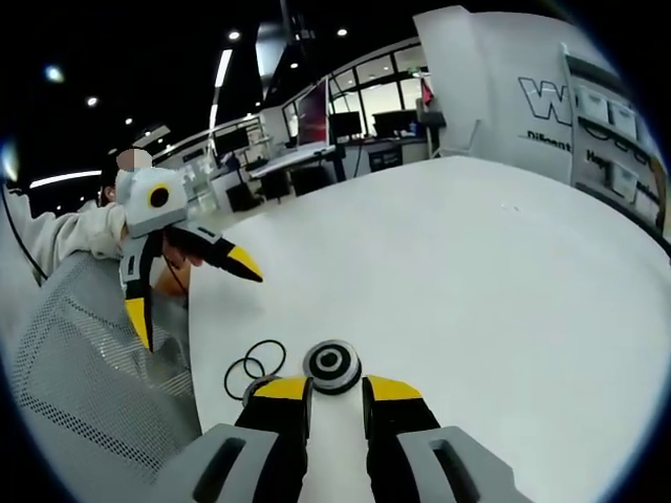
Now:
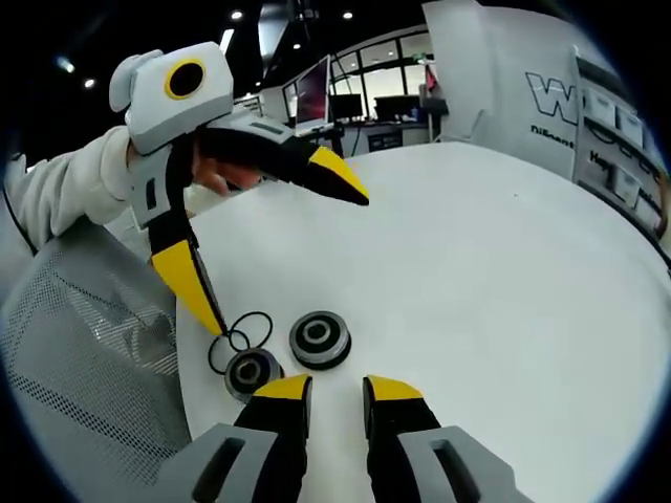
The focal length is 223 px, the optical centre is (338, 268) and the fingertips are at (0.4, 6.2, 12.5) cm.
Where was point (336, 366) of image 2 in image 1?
[348, 390]
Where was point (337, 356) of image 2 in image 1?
[348, 382]
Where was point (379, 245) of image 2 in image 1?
[381, 269]
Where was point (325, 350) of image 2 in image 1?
[337, 377]
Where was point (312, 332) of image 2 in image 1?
[325, 360]
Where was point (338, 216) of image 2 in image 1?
[341, 239]
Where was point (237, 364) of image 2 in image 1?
[254, 391]
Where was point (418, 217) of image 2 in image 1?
[419, 239]
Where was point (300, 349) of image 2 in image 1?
[314, 376]
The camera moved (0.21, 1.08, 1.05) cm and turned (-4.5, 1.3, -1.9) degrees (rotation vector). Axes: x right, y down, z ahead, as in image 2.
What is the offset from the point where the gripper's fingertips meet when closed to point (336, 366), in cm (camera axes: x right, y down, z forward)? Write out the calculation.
Same point in image 1: (348, 390)
Lens distortion: too large to triangulate
Depth by eye ~ 14.4 cm
Right of the camera ~ -0.1 cm
Down from the camera ~ 6.8 cm
Offset = (right, down, depth) - fingertips = (-0.1, 6.8, 14.4) - (0.4, 6.2, 12.5) = (-0.5, 0.6, 1.9) cm
Between the fingers? no
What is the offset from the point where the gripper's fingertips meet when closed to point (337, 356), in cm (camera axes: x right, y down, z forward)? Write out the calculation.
Same point in image 1: (348, 382)
Lens distortion: small
Without the rotation = (348, 382) rotated by (4.5, -1.3, 1.9) degrees = (339, 361)
Shift in y = 361 - 356 = 5 px, too small to triangulate
Depth by eye ~ 13.7 cm
Right of the camera ~ -0.1 cm
Down from the camera ~ 5.8 cm
Offset = (right, down, depth) - fingertips = (-0.1, 5.8, 13.7) - (0.4, 6.2, 12.5) = (-0.5, -0.4, 1.2) cm
Between the fingers? maybe
